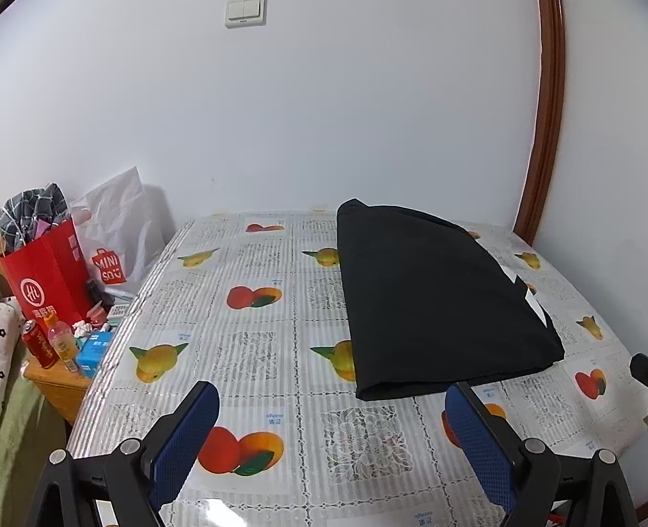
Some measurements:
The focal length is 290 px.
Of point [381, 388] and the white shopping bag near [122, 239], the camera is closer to point [381, 388].
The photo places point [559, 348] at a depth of 0.273 meters.
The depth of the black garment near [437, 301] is 0.312 meters.
